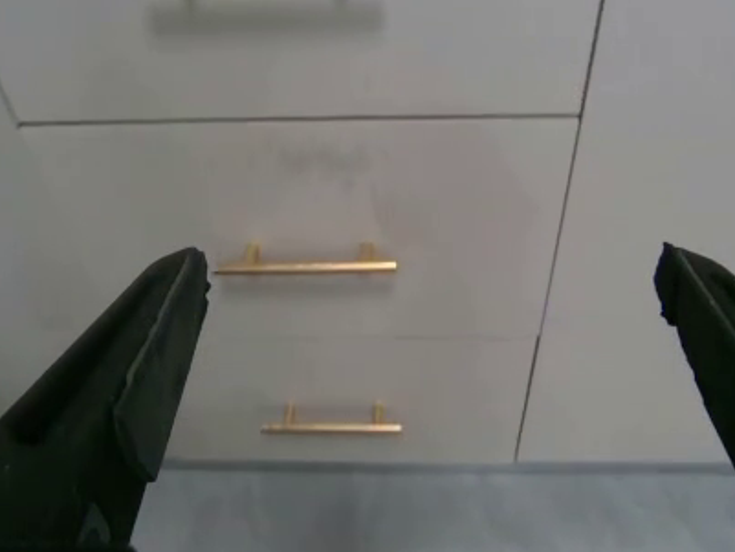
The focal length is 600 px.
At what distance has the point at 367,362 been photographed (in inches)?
24.81

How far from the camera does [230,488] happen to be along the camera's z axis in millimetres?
805

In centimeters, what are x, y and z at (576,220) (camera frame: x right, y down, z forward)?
(17.5, -4.6, 49.2)

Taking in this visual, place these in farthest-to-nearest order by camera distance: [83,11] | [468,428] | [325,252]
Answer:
1. [468,428]
2. [325,252]
3. [83,11]

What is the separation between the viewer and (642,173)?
0.46m

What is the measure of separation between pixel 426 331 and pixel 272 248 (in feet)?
0.58

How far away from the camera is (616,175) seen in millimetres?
459

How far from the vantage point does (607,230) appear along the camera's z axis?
0.50 metres

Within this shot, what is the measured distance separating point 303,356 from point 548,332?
0.25 m

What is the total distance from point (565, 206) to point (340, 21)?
0.23 metres

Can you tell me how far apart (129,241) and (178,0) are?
215 millimetres

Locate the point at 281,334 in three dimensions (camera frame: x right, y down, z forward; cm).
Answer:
(-8.5, 5.9, 59.9)

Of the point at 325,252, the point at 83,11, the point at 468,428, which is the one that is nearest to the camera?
the point at 83,11

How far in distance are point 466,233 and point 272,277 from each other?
17.7 centimetres

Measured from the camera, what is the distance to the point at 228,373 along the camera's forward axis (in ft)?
2.13

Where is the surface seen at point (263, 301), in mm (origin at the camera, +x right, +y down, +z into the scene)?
(-97, 24, 565)

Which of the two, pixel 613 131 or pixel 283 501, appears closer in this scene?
pixel 613 131

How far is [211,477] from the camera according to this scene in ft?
2.69

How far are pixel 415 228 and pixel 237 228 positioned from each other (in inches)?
5.82

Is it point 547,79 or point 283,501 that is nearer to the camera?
point 547,79

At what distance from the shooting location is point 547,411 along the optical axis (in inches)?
27.38

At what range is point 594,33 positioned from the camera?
0.39 meters
